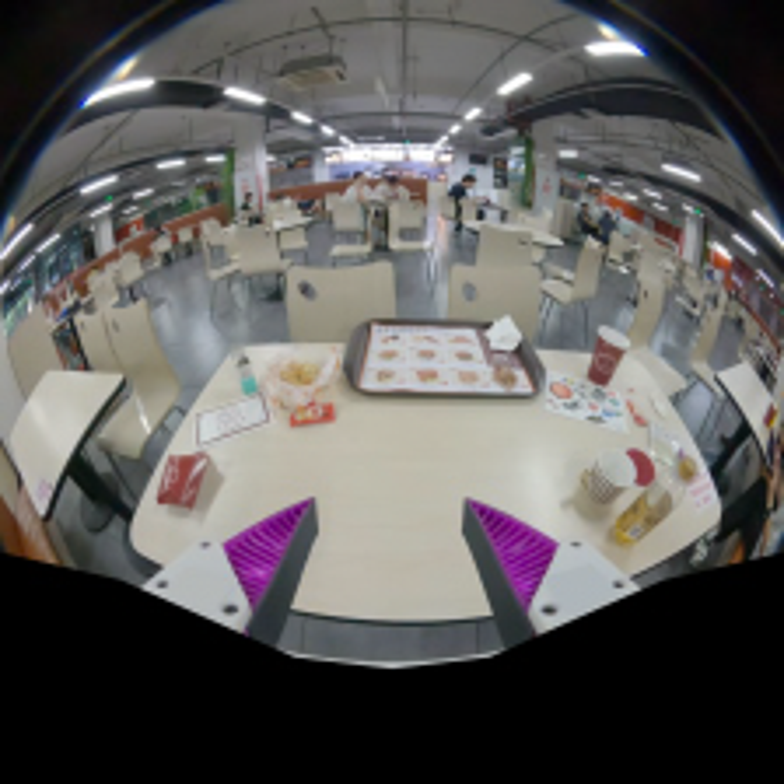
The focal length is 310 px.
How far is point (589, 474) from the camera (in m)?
0.386
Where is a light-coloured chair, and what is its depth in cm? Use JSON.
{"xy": [145, 365], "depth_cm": 67.9}
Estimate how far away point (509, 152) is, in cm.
501.4
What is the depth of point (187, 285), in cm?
347.6
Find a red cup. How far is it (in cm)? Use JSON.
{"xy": [603, 358], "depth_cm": 57.6}
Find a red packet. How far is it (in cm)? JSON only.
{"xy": [183, 481], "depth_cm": 37.8}
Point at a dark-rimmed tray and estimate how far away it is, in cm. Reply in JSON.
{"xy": [442, 358], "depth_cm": 67.7}
